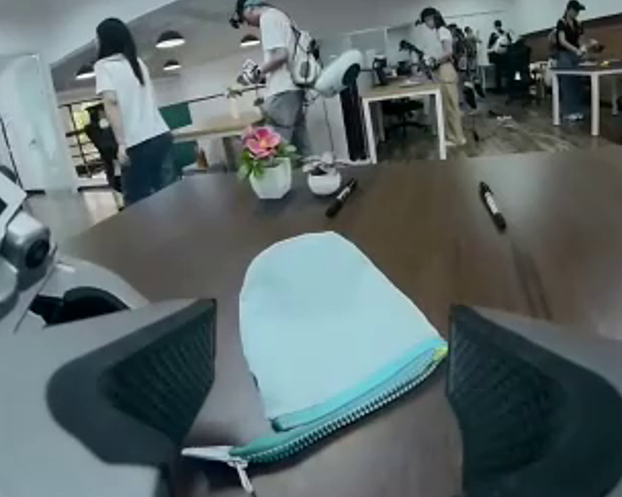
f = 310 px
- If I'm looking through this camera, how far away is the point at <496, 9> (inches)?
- 136.8 inches.
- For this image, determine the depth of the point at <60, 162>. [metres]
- Its depth is about 3.954 metres.
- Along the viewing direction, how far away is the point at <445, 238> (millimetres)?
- Close to 377 millimetres.
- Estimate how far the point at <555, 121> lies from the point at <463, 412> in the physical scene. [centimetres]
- roughly 433.6 centimetres
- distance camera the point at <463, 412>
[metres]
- The camera is 0.089 metres from the point at <463, 412>.
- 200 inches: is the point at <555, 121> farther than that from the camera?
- no
